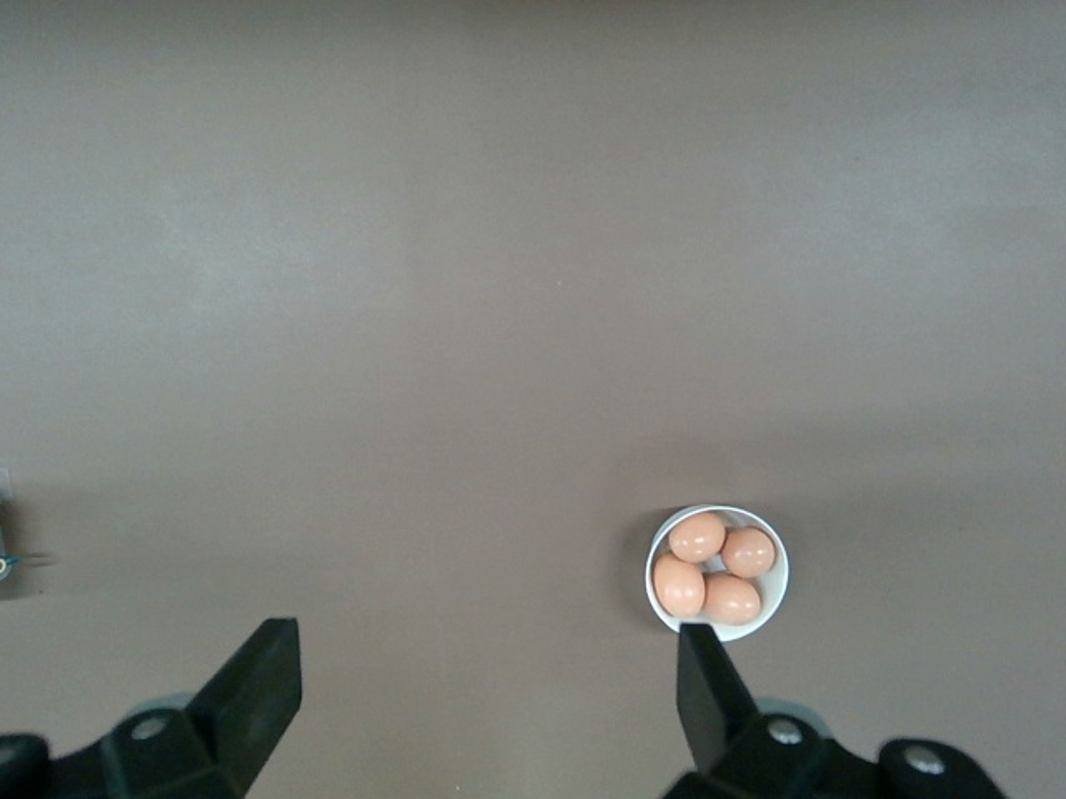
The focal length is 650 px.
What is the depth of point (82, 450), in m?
0.565
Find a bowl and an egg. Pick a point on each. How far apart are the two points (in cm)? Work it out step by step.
Bowl: pixel (772, 586), depth ≈ 52.9 cm
Egg: pixel (678, 581), depth ≈ 52.7 cm
Offset across the image ≈ 7.8 cm
Depth offset = 52.9 - 52.7 = 0.2 cm
Straight-line distance = √(offset across the image² + depth offset²) = √(7.8² + 0.2²) = 7.8 cm
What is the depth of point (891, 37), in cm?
51.2
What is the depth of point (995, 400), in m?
0.548
